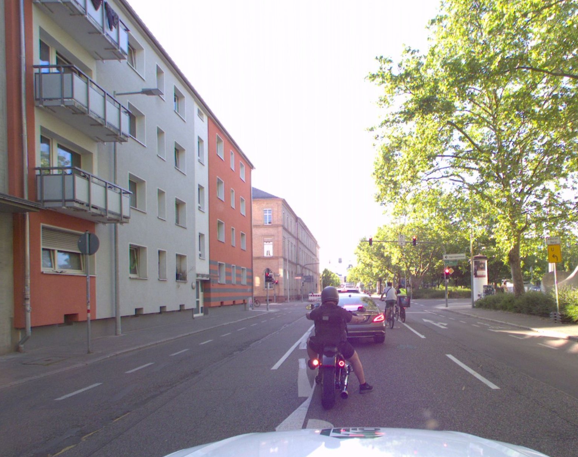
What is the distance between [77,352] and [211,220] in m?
14.3

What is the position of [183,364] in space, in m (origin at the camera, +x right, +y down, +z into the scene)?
(-2.27, 2.99, 8.21)

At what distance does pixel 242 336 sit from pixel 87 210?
599cm

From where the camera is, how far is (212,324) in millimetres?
17845

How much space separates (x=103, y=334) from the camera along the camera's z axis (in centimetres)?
1365

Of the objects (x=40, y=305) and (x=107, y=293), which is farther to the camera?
(x=107, y=293)

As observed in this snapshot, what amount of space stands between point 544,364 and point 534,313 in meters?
11.8

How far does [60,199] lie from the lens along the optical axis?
11303mm

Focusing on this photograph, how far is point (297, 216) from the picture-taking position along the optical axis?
61.0 meters

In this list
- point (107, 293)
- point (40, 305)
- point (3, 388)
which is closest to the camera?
point (3, 388)

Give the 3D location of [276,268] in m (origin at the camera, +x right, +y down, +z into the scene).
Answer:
(-1.32, 5.34, 49.22)

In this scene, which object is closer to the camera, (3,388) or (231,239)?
(3,388)

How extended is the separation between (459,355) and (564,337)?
5.60 m

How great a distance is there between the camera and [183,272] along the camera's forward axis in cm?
1996

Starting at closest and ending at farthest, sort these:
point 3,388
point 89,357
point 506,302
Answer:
1. point 3,388
2. point 89,357
3. point 506,302

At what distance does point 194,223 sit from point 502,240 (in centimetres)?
1697

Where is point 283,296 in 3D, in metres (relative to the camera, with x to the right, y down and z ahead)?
(-0.53, 8.95, 48.43)

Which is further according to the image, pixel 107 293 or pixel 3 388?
pixel 107 293

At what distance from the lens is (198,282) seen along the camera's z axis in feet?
73.5

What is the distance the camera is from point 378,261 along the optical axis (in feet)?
229

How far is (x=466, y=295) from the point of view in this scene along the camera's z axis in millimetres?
47378

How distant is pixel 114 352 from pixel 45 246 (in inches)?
156

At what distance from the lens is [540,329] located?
1164 centimetres
